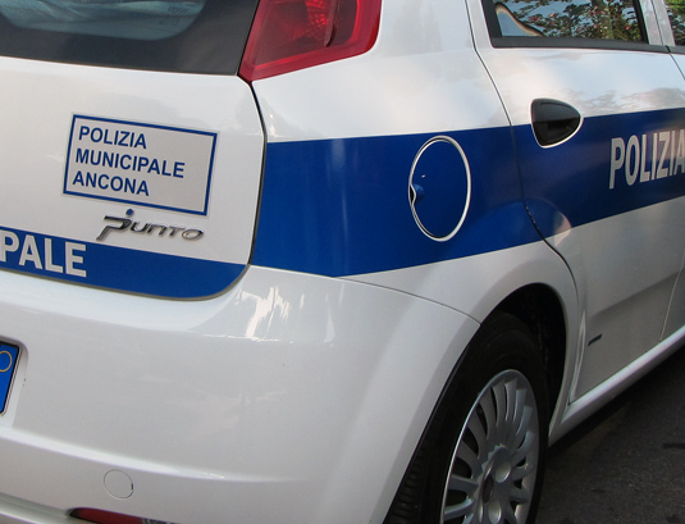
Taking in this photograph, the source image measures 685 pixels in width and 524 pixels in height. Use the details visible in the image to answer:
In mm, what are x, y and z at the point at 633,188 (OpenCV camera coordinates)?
(709, -181, 2981)

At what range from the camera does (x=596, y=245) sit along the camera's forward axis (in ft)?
9.26

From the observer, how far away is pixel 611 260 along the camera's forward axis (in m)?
2.93

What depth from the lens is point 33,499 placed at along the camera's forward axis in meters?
2.11

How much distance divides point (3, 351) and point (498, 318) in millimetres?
989

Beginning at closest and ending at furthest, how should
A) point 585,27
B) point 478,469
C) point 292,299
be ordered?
point 292,299, point 478,469, point 585,27

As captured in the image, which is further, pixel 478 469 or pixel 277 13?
pixel 478 469

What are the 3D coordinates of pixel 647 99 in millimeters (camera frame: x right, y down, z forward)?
(763, -410, 3046)

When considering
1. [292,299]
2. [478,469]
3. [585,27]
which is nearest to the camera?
[292,299]

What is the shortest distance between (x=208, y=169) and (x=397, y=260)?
37 cm

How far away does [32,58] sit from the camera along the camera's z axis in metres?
2.13

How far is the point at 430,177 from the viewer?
2.20 m

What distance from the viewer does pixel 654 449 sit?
3648 millimetres

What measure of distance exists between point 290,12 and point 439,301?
59cm

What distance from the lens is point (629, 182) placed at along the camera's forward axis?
295 cm

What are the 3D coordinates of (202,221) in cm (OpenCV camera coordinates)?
(-24, -7, 201)

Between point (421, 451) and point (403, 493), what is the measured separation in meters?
0.09

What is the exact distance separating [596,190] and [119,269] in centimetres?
123

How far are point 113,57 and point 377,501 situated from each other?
3.01ft

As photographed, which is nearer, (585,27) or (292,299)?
(292,299)

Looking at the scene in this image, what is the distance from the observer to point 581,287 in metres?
2.79

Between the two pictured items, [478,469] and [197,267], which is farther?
[478,469]

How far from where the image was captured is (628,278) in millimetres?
3065
